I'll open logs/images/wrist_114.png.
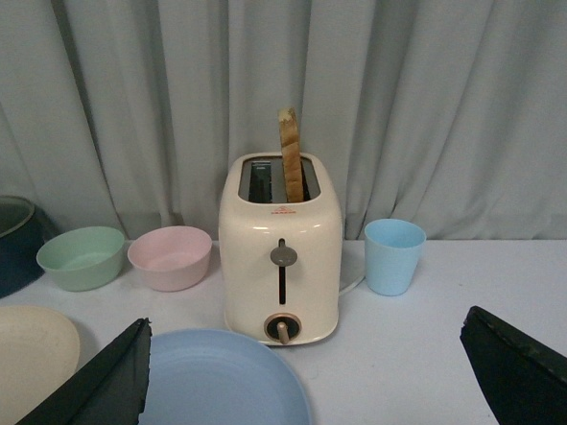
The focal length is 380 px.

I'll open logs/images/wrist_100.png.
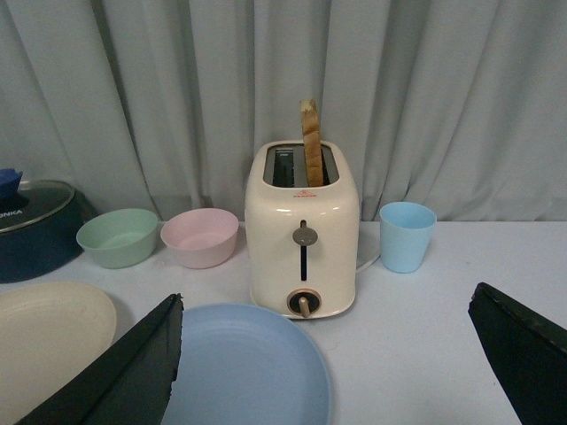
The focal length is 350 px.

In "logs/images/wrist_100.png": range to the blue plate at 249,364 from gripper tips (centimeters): 31
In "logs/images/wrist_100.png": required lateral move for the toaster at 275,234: left
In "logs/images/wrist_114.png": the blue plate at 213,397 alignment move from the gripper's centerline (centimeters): left by 6 and down by 26
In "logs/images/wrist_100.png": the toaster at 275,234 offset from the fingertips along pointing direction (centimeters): 23
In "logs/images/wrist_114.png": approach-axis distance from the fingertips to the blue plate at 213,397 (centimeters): 17
